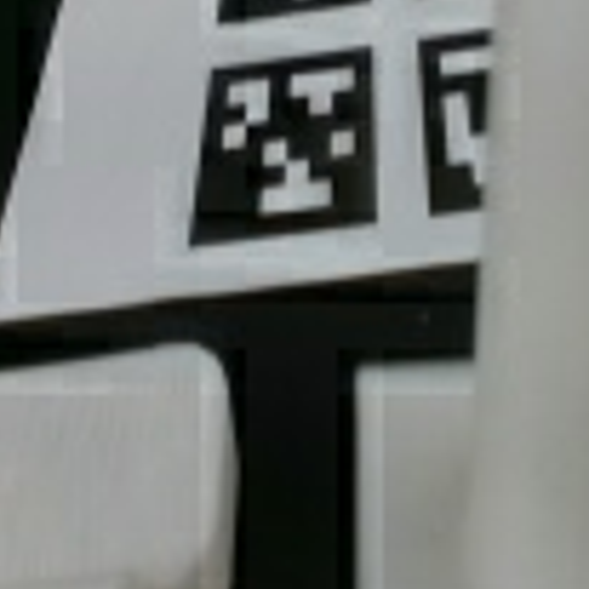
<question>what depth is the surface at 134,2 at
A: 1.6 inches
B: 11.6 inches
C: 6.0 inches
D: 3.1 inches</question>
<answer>B</answer>
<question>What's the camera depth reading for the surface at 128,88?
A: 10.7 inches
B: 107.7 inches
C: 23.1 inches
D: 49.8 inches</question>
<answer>A</answer>
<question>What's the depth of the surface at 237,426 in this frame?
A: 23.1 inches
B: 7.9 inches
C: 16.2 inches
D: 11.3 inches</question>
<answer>B</answer>
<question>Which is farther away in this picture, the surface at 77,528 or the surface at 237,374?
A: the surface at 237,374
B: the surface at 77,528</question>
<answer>A</answer>
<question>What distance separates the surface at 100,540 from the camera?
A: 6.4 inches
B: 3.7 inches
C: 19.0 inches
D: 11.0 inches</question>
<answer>A</answer>
